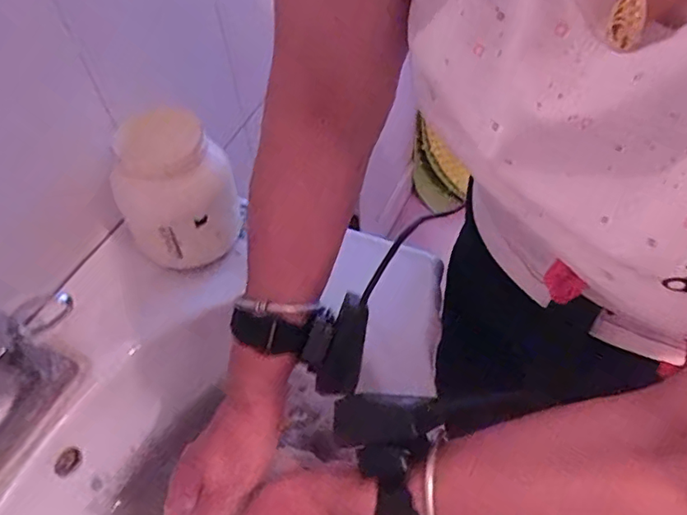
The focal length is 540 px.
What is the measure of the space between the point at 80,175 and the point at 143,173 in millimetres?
154

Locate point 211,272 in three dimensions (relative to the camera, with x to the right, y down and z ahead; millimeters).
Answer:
(-133, 15, 551)

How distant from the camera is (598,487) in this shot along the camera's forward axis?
9.80 inches

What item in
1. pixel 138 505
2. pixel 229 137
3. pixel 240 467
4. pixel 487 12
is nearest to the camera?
pixel 487 12

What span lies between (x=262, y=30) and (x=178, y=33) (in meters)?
0.128

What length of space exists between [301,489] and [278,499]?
0.68 inches

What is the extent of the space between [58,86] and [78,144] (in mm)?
70

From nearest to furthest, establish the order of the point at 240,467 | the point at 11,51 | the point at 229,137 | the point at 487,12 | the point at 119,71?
the point at 487,12, the point at 240,467, the point at 11,51, the point at 119,71, the point at 229,137

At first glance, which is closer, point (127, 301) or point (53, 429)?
point (53, 429)

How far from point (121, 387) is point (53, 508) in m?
0.105

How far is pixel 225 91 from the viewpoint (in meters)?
0.678

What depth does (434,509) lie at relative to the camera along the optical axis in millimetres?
300

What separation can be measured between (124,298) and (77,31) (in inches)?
9.48

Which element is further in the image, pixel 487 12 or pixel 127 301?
pixel 127 301

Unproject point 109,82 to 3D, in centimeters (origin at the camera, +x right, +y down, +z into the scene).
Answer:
(-23.1, -17.3, 54.1)

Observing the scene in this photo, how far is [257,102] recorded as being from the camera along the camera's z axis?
2.380 ft

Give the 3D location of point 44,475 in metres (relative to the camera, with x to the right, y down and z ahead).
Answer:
(-0.244, 0.177, 0.447)

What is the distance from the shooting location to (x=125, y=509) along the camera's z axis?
48.8 cm

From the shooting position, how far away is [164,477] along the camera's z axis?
0.513m

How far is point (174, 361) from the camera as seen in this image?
1.723 feet

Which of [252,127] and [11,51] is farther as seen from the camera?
[252,127]

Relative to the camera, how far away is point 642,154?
0.580 feet

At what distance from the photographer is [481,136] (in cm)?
22.2
